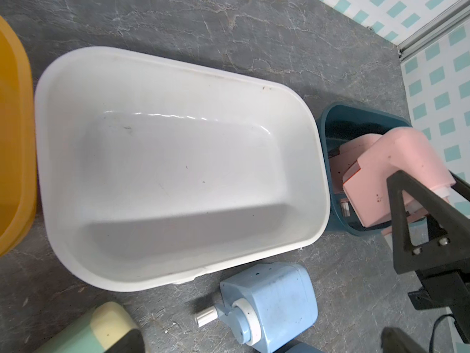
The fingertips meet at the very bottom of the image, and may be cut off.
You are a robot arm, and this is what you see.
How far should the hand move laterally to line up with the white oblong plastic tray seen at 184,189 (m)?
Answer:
0.078 metres left.
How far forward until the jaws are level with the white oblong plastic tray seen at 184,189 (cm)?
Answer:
~16.8 centimetres.
